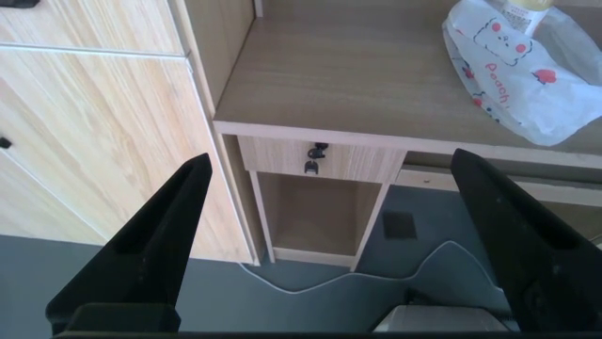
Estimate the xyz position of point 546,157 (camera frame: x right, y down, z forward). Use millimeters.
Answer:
(383, -27, 462)

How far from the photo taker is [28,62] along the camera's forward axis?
0.422 metres

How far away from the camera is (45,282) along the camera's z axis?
114.4 centimetres

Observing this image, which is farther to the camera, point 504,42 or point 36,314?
point 36,314

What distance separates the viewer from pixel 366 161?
54.6 cm

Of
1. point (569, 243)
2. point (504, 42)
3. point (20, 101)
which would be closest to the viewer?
point (569, 243)

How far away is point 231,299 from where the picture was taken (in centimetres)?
108.5

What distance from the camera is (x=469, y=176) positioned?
0.116 metres

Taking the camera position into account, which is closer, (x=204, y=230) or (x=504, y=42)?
(x=504, y=42)

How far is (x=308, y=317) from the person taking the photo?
1037 millimetres

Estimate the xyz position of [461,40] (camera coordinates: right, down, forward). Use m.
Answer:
(0.266, -0.222, 0.490)

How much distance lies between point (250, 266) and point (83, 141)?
2.434 feet

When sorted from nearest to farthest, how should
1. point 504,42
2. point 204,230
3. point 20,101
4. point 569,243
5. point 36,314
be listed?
1. point 569,243
2. point 504,42
3. point 20,101
4. point 204,230
5. point 36,314

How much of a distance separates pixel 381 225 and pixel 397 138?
769 millimetres

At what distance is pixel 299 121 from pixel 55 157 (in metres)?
0.541

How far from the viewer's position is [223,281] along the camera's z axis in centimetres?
112.5

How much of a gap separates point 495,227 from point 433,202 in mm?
1225

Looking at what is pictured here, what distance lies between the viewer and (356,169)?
0.567m

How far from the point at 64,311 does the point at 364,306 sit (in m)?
1.105

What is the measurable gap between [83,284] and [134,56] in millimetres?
418

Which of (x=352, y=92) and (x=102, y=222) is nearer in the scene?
(x=352, y=92)

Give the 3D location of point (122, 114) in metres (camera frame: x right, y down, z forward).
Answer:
(-0.295, -0.101, 0.499)

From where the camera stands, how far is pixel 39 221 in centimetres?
103.3
